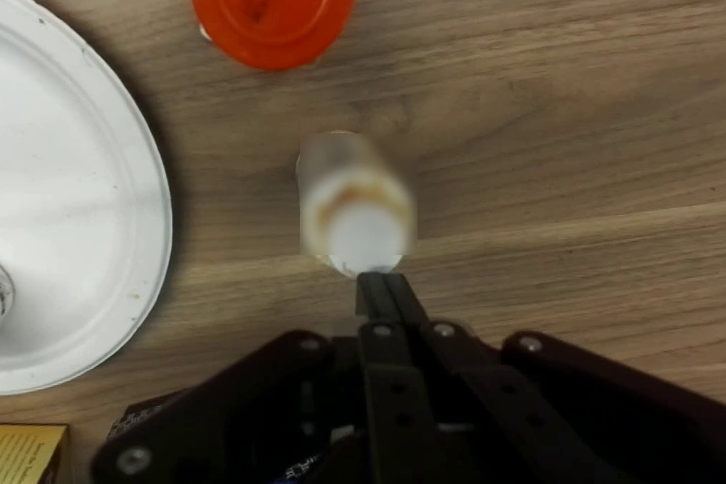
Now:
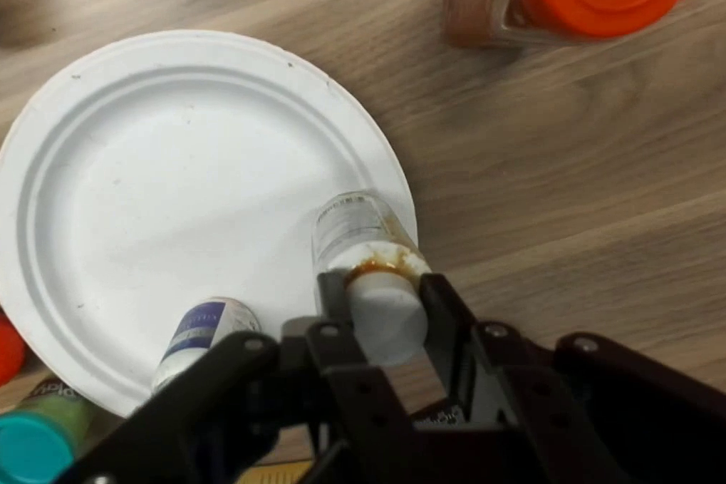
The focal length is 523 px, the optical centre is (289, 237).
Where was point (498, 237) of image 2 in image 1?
[263, 239]
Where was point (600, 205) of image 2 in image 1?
hidden
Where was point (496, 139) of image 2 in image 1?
[269, 143]
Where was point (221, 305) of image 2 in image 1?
out of view
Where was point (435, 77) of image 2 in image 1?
[213, 68]
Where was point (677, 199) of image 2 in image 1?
[431, 233]
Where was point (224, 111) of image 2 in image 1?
out of view
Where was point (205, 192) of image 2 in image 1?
out of view
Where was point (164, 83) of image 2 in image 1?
out of view
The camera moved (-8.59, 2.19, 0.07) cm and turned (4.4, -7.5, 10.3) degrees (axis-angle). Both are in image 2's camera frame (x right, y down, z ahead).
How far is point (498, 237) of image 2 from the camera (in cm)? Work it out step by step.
Same point in image 1: (263, 239)
Lens distortion: small
With the camera's turn undone = (263, 239) rotated by (-4.4, 7.5, -10.3) degrees = (336, 278)
Shift in x = 336 - 498 = -162 px
Pixels from centre = 336 - 289 = 47 px
Depth = (focal length * move right - pixels from centre * move ahead) / shift = (523 * (-8.59) - 47 * 0.07) / (-162) = (-4492.57 - 3.29) / (-162) = -4495.86 / (-162) = 27.8 cm
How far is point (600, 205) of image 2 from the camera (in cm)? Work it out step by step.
Same point in image 1: hidden, so can't triangulate
Depth ≈ 26.9 cm
